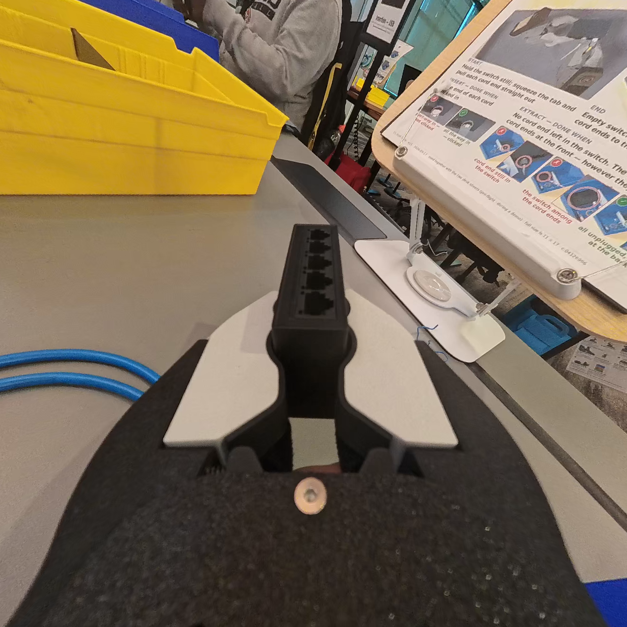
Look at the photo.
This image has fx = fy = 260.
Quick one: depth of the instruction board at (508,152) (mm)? 243 millimeters
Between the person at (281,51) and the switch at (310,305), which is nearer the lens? the switch
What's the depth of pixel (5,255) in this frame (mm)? 176 millimeters
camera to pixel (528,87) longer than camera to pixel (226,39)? no
